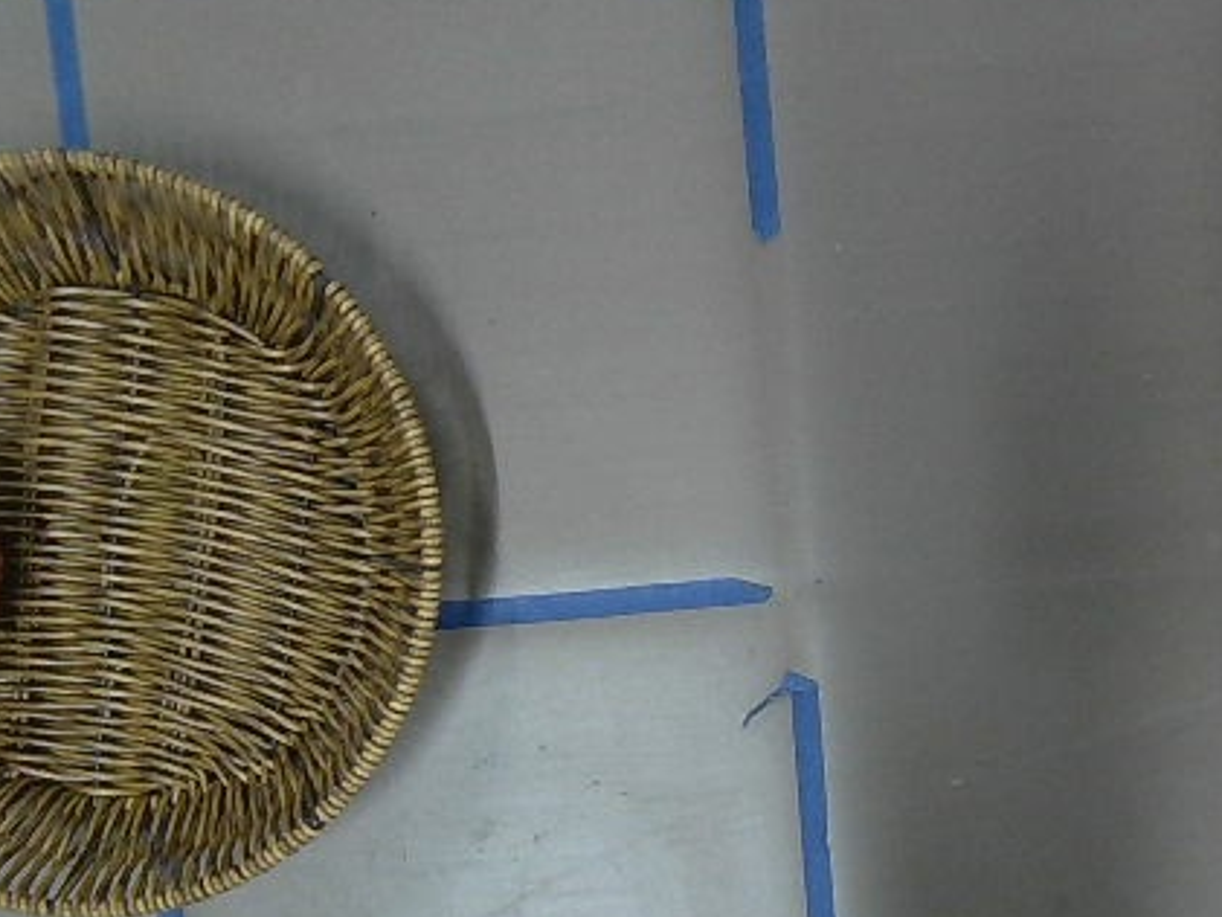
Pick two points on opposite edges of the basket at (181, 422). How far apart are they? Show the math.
Real span ≈ 24.1 cm
Edges: (150, 166), (150, 909)
Span in the image = 909 − 166 = 743 px
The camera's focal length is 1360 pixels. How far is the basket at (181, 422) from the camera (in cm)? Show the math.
Distance from the camera = focal length × real span / span in the image = 1360 × 24.1 / 743 = 44.1 cm
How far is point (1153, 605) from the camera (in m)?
0.472
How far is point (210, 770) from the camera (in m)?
0.478
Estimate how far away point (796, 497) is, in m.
0.470
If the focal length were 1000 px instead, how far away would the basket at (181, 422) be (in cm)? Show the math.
Distance from the camera = focal length × real span / span in the image = 1000 × 24.1 / 743 = 32.4 cm
